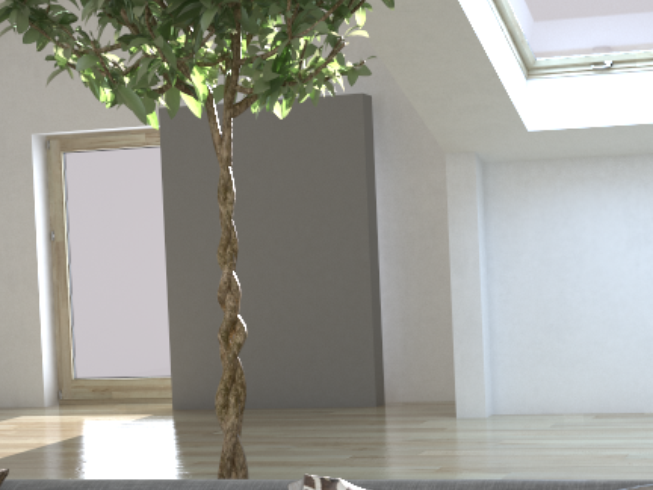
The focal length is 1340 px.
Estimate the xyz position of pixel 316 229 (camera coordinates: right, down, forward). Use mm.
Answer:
(-63, -113, 9796)

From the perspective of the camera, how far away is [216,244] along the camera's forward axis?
10094 mm

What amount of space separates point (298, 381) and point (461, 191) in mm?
2090

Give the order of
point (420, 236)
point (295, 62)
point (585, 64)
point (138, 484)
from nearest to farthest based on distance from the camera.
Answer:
point (138, 484) < point (295, 62) < point (585, 64) < point (420, 236)

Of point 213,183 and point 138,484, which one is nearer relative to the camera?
point 138,484

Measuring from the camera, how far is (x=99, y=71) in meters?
2.58

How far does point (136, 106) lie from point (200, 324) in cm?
771

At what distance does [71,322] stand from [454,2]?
532 centimetres

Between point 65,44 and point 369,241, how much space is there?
7117 millimetres

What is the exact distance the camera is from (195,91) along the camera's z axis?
2.54 meters

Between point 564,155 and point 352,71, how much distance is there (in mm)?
5987

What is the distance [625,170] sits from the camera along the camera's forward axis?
842 cm

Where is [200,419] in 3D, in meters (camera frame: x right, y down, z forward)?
(-0.86, 1.21, 9.45)

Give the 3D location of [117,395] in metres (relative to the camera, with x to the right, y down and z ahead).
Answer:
(-1.64, 1.20, 10.99)

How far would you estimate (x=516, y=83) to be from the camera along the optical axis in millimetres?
8018

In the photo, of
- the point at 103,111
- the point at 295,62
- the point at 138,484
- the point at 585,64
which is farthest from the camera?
the point at 103,111

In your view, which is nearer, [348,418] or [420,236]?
[348,418]

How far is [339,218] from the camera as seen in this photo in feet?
31.9

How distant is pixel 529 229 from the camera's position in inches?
341

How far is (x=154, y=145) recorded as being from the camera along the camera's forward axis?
35.6 feet

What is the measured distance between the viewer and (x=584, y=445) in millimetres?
7088

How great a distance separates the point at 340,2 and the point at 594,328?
6336 mm

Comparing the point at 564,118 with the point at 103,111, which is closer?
the point at 564,118
